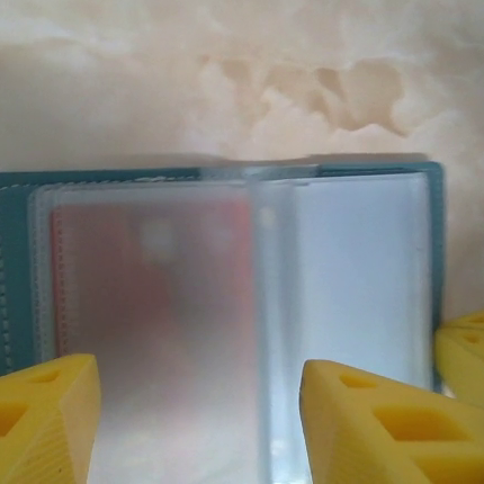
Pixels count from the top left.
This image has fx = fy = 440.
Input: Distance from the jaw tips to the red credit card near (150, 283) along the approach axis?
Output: 2.7 centimetres in the pointing direction.
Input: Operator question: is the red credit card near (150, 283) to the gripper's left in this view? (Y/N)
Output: Y
